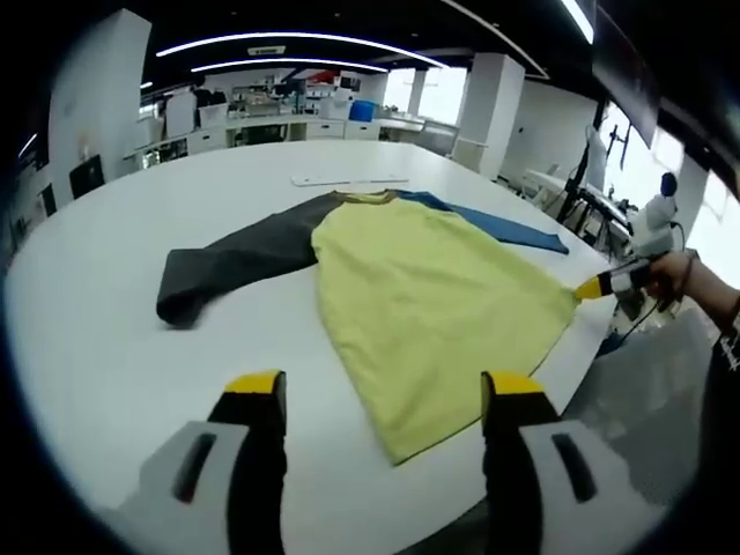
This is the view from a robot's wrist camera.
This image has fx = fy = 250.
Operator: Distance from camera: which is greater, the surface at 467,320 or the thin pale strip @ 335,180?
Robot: Farther: the thin pale strip @ 335,180
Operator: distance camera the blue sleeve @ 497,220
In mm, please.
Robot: Estimated at 513 millimeters.
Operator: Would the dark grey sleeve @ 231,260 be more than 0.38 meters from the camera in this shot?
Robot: No.
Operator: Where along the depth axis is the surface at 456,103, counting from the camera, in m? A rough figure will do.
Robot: Somewhere near 4.63 meters.
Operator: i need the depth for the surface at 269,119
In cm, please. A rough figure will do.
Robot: It's about 203 centimeters away.
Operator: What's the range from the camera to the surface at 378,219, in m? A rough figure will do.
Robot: Depth: 0.40 meters.
